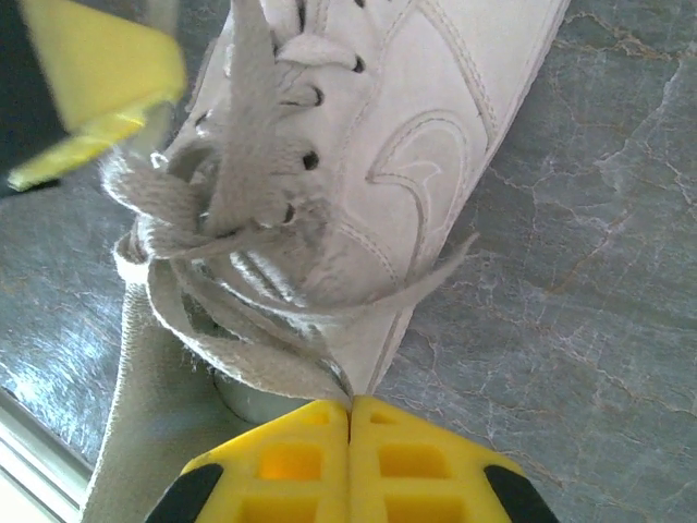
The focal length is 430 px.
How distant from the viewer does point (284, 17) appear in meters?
0.101

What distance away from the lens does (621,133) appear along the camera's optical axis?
0.491 ft

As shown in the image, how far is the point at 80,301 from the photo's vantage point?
0.867 ft

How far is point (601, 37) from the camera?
0.144 meters

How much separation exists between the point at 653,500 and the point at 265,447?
0.632 feet

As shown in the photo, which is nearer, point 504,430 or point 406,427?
point 406,427

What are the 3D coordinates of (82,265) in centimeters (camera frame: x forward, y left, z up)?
(25.5, 16.4, -0.4)

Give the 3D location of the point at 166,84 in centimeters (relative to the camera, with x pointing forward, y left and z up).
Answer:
(12.9, 5.7, 5.3)

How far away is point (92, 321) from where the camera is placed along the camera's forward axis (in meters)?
0.265

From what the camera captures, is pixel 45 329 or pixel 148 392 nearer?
pixel 148 392

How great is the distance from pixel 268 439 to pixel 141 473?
0.273 ft

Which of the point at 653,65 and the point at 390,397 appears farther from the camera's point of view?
the point at 390,397

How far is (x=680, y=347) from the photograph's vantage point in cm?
16.1

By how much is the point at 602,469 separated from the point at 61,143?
9.25 inches

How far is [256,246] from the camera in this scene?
0.090 meters

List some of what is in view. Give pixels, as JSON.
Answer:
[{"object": "lace strand", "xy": [273, 365]}, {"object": "shoe", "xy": [436, 131]}]

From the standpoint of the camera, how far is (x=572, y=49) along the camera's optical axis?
148 mm

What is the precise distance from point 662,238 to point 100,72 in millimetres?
191
